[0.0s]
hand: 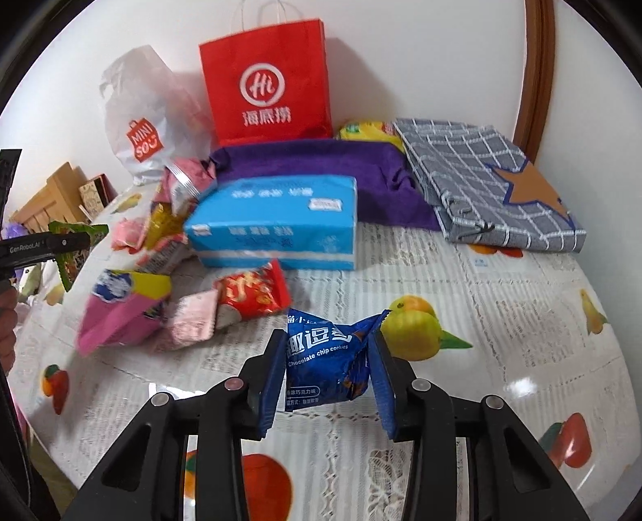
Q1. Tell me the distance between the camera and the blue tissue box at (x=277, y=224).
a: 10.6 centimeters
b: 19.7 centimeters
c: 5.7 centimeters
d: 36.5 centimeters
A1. b

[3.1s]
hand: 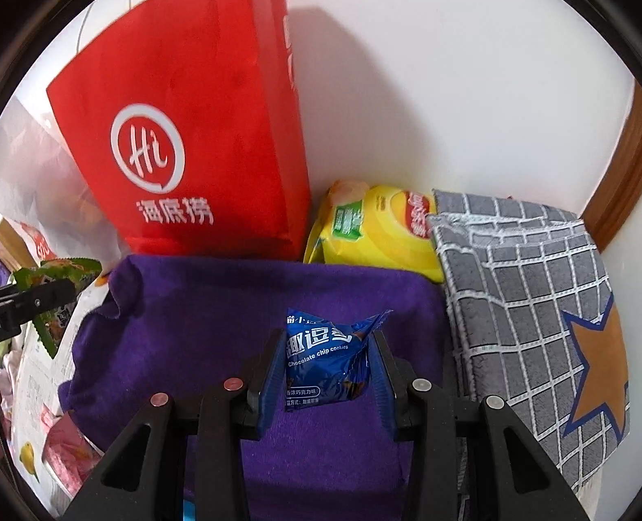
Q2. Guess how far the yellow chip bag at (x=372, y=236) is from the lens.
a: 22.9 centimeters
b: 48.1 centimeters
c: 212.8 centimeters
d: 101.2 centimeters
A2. a

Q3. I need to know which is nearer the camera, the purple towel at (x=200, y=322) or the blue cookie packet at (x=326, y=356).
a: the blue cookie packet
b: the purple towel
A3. a

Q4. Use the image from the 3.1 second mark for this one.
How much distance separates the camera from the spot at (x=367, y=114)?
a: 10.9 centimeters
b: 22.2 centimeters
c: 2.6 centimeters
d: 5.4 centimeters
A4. b

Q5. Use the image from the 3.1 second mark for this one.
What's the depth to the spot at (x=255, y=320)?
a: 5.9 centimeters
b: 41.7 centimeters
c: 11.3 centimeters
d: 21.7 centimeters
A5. d

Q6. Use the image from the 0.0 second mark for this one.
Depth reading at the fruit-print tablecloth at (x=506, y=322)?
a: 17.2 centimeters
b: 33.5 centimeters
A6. a

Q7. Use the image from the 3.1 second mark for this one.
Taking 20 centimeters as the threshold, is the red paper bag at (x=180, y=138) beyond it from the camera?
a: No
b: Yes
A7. a

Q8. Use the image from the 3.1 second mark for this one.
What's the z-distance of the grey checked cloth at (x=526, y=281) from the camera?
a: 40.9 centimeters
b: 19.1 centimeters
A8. b

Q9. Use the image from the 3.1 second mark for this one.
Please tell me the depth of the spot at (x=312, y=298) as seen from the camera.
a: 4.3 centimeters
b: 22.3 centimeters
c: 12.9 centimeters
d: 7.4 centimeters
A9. b

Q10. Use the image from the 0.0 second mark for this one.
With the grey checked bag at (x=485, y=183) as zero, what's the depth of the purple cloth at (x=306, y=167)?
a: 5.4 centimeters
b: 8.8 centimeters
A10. b

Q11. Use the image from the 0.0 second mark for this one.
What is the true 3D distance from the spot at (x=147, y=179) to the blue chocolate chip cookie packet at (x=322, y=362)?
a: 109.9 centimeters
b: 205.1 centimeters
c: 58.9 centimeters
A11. c

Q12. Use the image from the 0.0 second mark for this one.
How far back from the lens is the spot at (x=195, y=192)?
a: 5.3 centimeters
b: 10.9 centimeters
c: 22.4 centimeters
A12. c

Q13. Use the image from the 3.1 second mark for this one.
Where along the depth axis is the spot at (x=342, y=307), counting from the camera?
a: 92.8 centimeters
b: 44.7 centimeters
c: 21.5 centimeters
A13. c

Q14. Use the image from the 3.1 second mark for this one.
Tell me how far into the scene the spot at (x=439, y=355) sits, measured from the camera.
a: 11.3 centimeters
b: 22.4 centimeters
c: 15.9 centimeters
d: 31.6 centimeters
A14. c

